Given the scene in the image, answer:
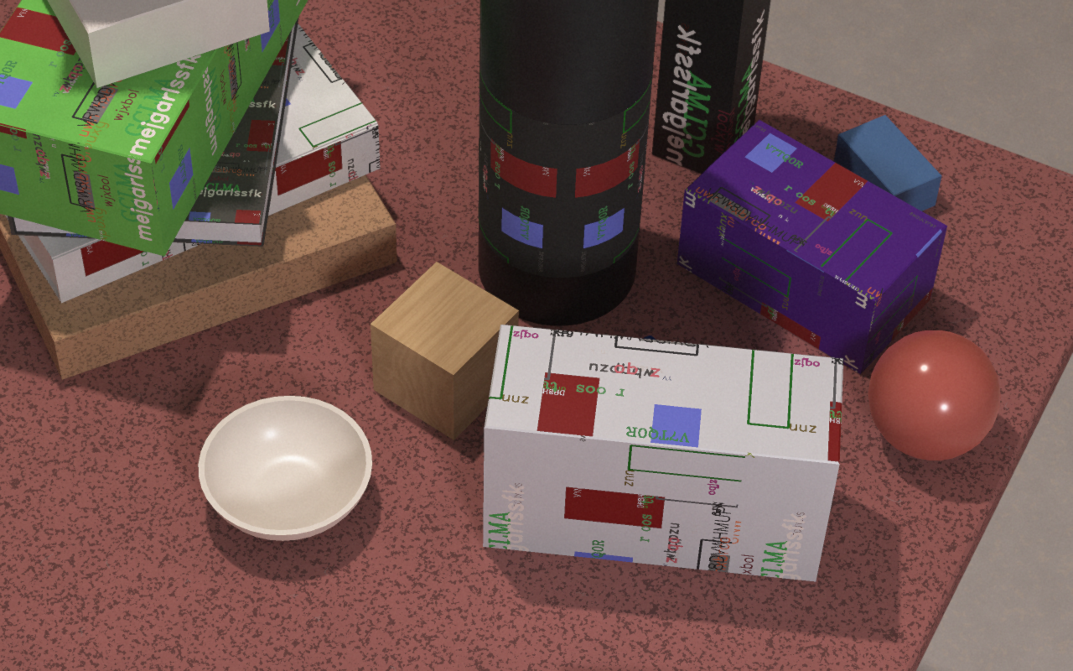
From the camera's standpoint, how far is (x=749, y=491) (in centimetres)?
114.3

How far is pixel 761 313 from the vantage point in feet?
4.280

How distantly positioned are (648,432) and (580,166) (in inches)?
6.07

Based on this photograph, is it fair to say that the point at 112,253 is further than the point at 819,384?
Yes

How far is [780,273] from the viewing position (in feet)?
4.173

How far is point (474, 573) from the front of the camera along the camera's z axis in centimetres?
119.4

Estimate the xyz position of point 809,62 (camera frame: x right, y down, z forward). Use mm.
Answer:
(288, -288, 2516)

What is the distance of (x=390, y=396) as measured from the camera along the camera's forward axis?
1.260 m

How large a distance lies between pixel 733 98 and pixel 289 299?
0.881ft

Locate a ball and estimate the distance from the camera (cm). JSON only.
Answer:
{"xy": [934, 395], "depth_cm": 119.7}

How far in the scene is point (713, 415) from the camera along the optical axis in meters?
1.135

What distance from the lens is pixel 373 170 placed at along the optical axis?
132.3 cm

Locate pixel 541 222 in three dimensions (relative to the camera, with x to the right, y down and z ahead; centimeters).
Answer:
(0.3, -5.8, 123.6)

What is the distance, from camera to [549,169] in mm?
1204

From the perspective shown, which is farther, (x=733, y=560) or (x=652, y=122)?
(x=652, y=122)

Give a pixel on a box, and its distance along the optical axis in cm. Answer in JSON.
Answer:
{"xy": [660, 452], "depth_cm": 112.7}

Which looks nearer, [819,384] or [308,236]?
[819,384]

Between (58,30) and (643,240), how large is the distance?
1.129ft

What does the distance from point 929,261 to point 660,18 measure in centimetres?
131.6
